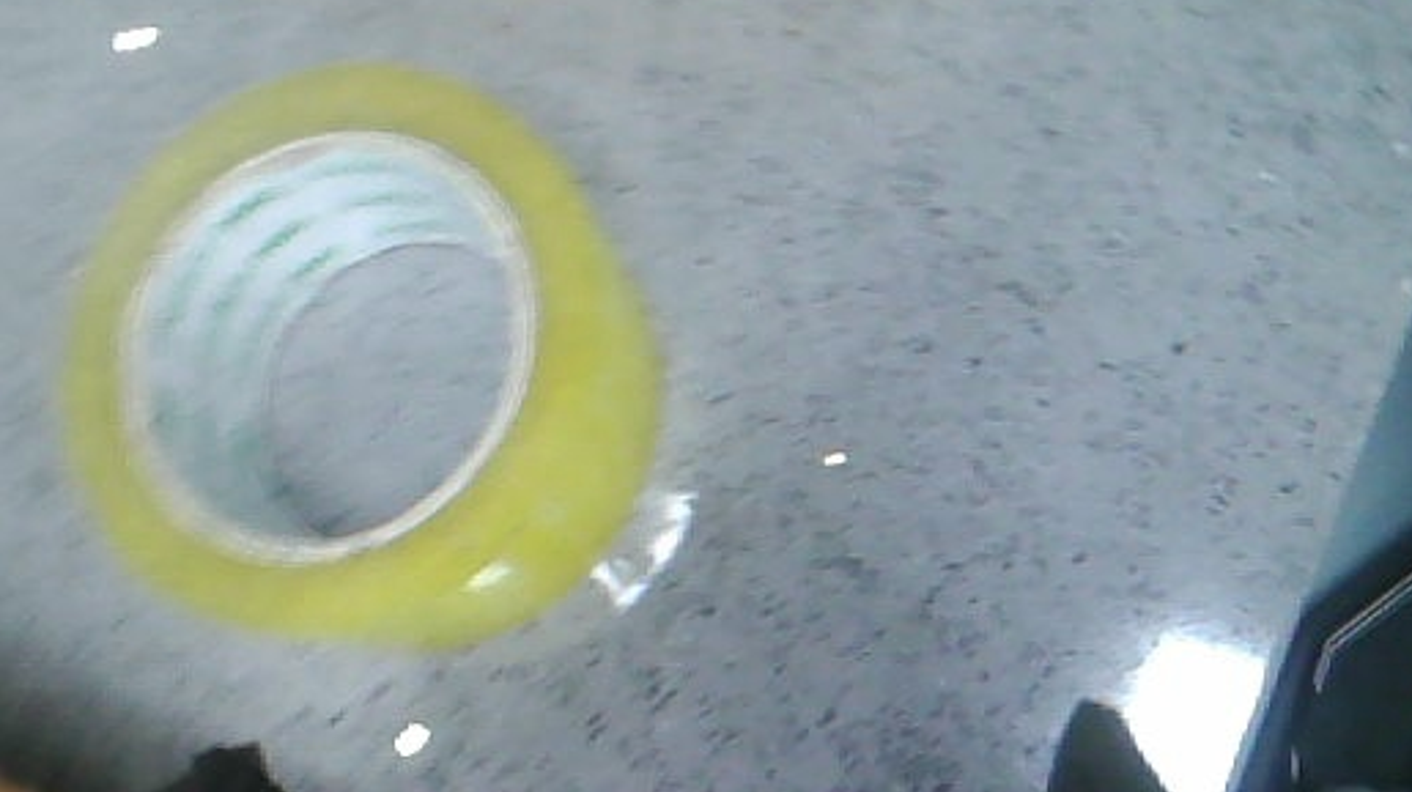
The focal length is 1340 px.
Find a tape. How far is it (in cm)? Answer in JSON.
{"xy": [324, 168], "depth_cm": 26.8}
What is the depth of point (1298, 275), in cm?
26.8
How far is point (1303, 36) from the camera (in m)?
0.275
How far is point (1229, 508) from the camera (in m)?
0.263
